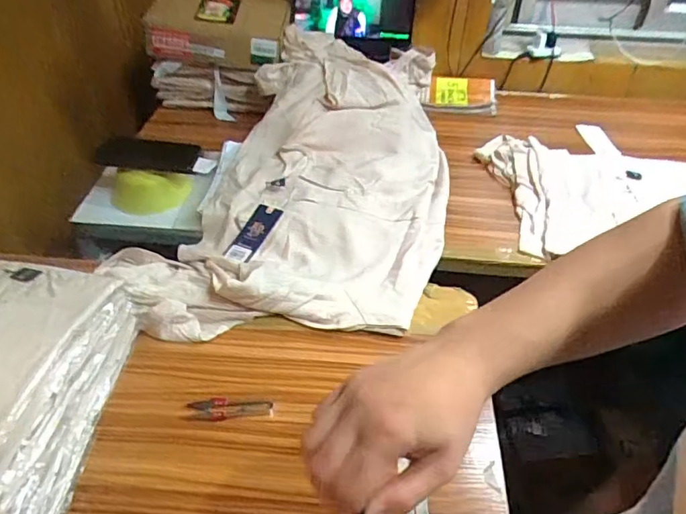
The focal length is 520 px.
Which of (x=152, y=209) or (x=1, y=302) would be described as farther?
(x=152, y=209)

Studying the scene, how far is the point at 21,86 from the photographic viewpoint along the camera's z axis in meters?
1.007

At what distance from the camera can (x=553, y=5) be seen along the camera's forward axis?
1174mm

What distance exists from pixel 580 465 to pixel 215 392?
1184 millimetres

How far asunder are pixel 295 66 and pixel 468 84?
0.417 m

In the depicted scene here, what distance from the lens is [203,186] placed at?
0.908 m

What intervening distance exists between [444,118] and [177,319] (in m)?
0.738

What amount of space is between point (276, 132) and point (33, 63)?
1.641 ft

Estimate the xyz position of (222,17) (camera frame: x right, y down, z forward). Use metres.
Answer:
(-0.228, -0.454, 0.992)

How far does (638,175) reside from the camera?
3.195 feet

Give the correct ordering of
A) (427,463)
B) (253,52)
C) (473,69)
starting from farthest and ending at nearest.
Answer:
(473,69) > (253,52) > (427,463)

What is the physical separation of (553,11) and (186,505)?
48.51 inches

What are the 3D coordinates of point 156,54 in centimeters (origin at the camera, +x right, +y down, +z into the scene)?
(-36.2, -39.5, 101.7)

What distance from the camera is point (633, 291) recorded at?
0.372 metres

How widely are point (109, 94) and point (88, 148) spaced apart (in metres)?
0.125

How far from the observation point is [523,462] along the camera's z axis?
141.8 cm

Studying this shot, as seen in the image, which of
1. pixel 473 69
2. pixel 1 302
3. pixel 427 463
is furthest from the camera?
pixel 473 69

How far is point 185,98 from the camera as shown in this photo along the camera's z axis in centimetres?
109.2

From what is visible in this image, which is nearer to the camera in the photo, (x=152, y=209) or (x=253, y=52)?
(x=152, y=209)

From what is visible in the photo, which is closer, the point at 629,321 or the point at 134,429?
the point at 629,321

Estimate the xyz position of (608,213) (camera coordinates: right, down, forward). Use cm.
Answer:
(45.4, -7.4, 89.5)

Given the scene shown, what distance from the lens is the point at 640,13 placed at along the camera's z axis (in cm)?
118.8

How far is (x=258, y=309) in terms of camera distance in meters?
0.694
